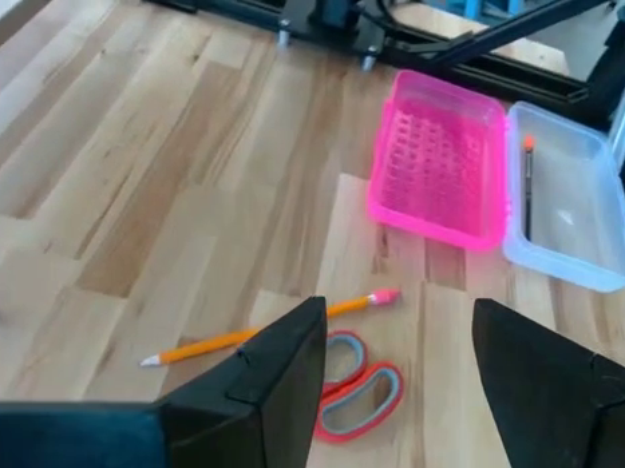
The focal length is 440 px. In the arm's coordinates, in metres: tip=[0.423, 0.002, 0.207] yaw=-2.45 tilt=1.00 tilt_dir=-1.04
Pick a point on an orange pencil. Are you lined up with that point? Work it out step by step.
Orange pencil: at (216, 344)
Going straight down, the gripper lands at: (303, 466)
Offset right in the image ≈ -0.070 m
Offset up in the image ≈ 0.076 m
Image right, in the arm's axes = (cos(yaw), sin(yaw)) = (cos(-2.45), sin(-2.45)) = (-0.770, -0.638)
Image up, in the arm's axes = (-sin(yaw), cos(yaw)) = (0.638, -0.770)
Move = offset right × image right + offset up × image up = -0.070 × (-0.770, -0.638) + 0.076 × (0.638, -0.770) = (0.102, -0.014) m
Goal = tip + move = (0.423, 0.002) + (0.102, -0.014) = (0.525, -0.012) m
Distance to move = √(0.102² + (-0.014)²) = 0.103 m
Lined up (within 0.02 m)? 0.103 ≥ 0.02, so no
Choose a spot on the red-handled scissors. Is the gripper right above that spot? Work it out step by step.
Red-handled scissors: at (355, 388)
Going straight down, the gripper lands at: (303, 466)
Offset right in the image ≈ 0.031 m
Offset up in the image ≈ 0.051 m
Image right, in the arm's axes = (cos(yaw), sin(yaw)) = (cos(-2.45), sin(-2.45)) = (-0.770, -0.638)
Image up, in the arm's axes = (-sin(yaw), cos(yaw)) = (0.638, -0.770)
Move = offset right × image right + offset up × image up = 0.031 × (-0.770, -0.638) + 0.051 × (0.638, -0.770) = (0.009, -0.059) m
Goal = tip + move = (0.423, 0.002) + (0.009, -0.059) = (0.432, -0.057) m
Distance to move = √(0.009² + (-0.059)²) = 0.060 m
Lined up (within 0.02 m)? 0.060 ≥ 0.02, so no
